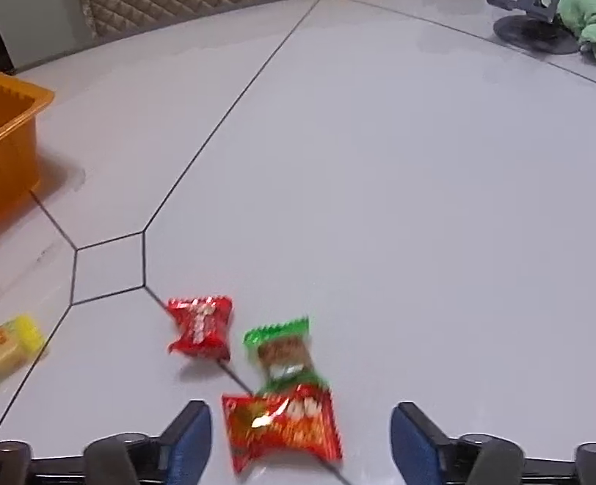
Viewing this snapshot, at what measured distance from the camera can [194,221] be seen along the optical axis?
0.32 m

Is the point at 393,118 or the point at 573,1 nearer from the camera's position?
the point at 393,118

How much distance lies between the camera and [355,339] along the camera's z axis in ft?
0.82

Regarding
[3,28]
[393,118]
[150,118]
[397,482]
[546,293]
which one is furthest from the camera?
[3,28]

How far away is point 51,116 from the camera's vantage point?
45.6 cm

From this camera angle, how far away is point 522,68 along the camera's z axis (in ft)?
1.36

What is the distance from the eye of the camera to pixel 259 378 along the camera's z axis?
24.2 cm

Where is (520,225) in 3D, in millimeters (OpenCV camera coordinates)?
(124, -10, 288)

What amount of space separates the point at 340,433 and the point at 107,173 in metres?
0.25

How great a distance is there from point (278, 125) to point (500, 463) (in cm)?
33.1

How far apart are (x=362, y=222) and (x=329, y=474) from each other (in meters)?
0.15

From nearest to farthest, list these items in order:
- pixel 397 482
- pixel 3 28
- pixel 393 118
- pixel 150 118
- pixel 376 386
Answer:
1. pixel 397 482
2. pixel 376 386
3. pixel 393 118
4. pixel 150 118
5. pixel 3 28

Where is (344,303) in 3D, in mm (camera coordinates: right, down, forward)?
(23, 30, 267)

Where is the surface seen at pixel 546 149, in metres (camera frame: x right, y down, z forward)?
(0.164, -0.064, 0.334)

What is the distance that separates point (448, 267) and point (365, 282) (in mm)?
44

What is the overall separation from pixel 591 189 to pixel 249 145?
0.23 meters

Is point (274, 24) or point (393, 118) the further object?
point (274, 24)

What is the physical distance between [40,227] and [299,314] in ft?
0.65

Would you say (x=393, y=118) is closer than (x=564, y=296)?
No

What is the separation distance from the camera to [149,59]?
1.663ft

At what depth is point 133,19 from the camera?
1.08 metres

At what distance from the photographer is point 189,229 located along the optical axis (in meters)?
0.32

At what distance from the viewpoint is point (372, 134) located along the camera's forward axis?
14.36 inches
